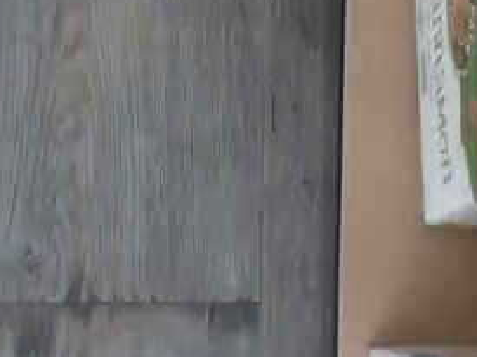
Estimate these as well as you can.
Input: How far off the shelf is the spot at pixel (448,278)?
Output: 0.0 inches
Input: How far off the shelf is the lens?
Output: 15.0 inches
